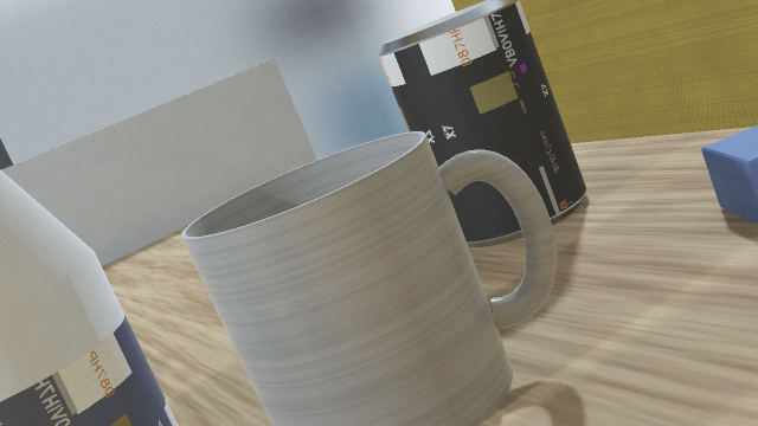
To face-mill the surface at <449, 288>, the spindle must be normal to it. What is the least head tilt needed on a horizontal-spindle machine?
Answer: 1°
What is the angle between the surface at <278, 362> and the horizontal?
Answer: 89°
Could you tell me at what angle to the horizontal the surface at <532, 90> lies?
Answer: 90°
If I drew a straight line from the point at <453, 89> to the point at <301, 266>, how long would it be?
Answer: 193mm
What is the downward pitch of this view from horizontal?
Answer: 11°
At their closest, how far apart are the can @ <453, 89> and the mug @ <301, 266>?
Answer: 110mm
